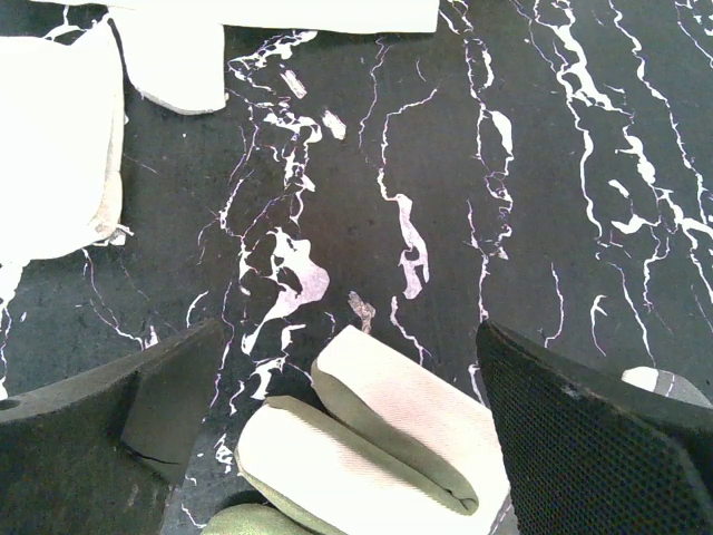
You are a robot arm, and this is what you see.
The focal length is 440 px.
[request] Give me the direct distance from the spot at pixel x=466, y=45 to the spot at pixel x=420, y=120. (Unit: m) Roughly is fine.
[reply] 0.06
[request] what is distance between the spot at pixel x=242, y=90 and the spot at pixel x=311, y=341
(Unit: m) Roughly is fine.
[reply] 0.14
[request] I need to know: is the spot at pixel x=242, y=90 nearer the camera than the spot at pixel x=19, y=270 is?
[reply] no
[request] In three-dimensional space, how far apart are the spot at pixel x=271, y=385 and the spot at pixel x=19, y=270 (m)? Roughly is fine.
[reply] 0.12
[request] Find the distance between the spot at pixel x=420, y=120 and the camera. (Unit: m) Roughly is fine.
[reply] 0.23
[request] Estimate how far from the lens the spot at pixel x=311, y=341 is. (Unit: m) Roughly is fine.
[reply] 0.19
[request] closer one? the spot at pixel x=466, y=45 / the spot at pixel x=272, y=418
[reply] spot at pixel x=272, y=418
